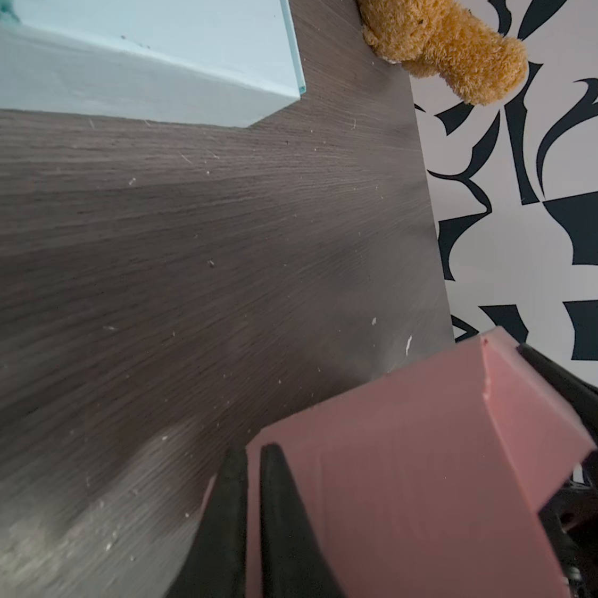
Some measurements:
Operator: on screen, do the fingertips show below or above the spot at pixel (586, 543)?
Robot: above
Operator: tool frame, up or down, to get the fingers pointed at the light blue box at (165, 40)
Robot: up
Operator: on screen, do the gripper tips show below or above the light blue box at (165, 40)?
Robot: below
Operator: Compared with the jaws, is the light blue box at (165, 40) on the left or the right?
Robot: left
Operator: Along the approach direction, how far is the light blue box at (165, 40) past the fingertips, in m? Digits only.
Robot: 0.075
